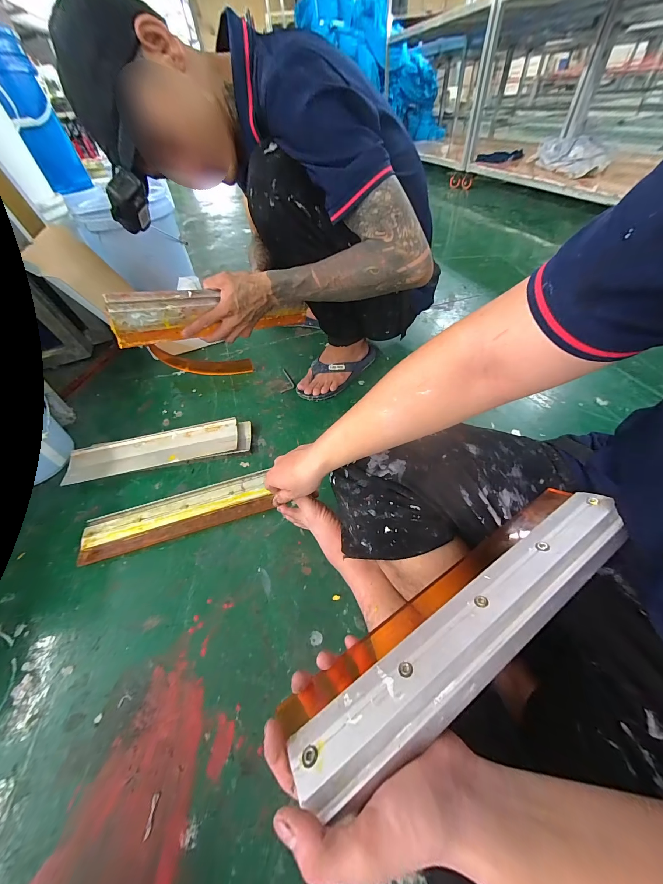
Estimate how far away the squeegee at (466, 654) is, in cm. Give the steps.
Endpoints: (293, 779), (611, 499)
Physical span ~ 40.7 cm
Span in the image = sqrt((611 - 293)**2 + (779 - 499)**2) = 424 px
Focal length ~ 290 px
Depth = focal length * physical span / span in the image = 290 * 40.7 / 424 = 27.8 cm
